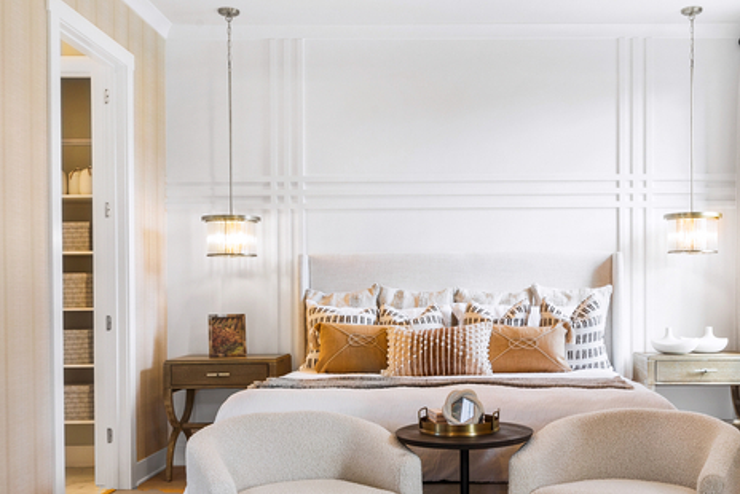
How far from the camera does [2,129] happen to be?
149 inches

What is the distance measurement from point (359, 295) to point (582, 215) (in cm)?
157

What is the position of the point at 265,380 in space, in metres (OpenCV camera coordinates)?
(-0.59, 0.79, 4.98)

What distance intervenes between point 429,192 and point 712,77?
6.64 feet

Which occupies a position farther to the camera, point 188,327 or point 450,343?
point 188,327

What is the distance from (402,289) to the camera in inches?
220

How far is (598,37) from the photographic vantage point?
5608 mm

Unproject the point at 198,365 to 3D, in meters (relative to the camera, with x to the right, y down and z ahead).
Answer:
(-1.00, 0.73, 5.18)

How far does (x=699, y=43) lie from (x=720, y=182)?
93cm

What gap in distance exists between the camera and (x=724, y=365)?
4850 mm

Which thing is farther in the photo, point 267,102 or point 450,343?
point 267,102

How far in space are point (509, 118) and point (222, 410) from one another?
2965mm

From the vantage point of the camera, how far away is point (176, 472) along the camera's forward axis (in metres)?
5.40

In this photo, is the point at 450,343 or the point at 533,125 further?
the point at 533,125

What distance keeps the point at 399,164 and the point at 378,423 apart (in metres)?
2.50

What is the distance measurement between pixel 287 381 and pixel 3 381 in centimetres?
128

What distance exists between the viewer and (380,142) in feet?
18.8

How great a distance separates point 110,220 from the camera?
5106 millimetres

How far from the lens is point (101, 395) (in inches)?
199

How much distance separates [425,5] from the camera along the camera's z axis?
535cm

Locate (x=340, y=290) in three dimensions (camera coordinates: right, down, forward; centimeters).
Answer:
(-17, 31, 565)
